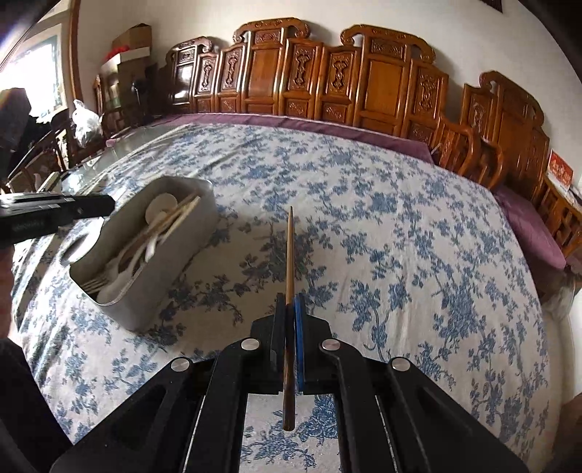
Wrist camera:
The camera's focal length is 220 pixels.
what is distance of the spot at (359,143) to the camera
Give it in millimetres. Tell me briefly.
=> Around 543 millimetres.
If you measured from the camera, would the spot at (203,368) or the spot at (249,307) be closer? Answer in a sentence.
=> The spot at (203,368) is nearer the lens.
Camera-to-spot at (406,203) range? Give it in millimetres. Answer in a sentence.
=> I'd say 352 millimetres.
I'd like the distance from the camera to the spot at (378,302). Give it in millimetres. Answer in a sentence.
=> The depth is 220 millimetres.
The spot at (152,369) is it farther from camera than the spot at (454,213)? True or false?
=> False.
